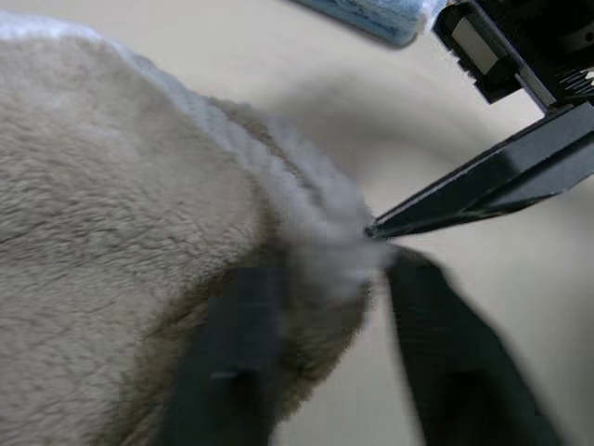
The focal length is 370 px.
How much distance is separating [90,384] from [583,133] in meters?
0.126

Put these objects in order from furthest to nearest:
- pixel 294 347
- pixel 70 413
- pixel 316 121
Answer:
pixel 316 121, pixel 294 347, pixel 70 413

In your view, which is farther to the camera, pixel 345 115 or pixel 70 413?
pixel 345 115

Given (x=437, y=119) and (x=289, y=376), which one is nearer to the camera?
(x=289, y=376)

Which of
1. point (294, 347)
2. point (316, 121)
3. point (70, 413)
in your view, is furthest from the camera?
point (316, 121)

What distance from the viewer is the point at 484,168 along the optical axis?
0.088m

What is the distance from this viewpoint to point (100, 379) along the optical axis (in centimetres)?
7.1

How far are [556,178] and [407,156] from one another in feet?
0.415

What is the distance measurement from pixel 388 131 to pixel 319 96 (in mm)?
48

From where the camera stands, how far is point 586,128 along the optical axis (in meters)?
0.090

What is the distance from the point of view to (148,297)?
3.21 inches

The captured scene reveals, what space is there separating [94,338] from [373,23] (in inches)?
12.29

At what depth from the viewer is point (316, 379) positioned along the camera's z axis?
0.331ft

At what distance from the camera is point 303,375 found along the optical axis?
0.314ft

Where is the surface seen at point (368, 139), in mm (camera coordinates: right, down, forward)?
(42, -49, 211)

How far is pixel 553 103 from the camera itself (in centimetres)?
10.0

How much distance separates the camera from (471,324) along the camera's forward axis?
0.238ft

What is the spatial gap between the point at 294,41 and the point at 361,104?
0.259ft

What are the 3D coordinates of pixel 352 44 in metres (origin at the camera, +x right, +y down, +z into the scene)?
(0.044, -0.143, 0.289)

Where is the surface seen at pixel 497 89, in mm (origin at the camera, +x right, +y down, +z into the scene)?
(72, -48, 130)

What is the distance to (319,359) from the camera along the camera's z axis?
0.094m
